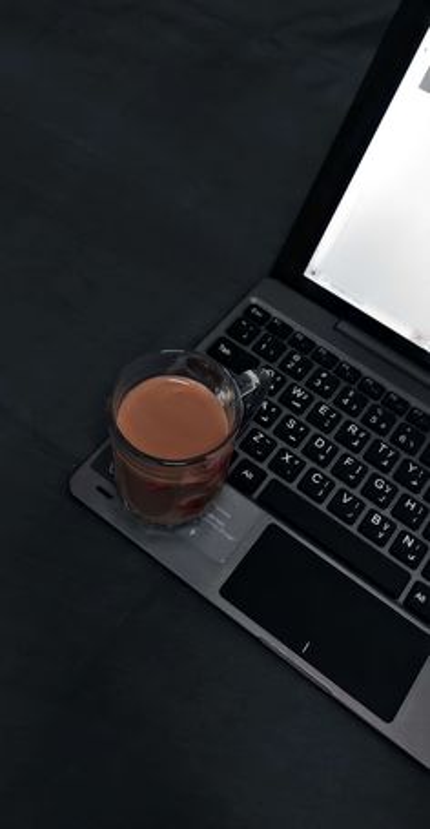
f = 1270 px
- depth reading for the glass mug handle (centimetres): 63
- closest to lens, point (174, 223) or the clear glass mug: clear glass mug
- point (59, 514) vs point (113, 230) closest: point (59, 514)
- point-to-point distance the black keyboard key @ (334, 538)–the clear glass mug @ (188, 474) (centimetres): 9
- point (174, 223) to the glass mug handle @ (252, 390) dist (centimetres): 14
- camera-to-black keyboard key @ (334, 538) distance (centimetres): 62
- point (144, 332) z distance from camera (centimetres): 68
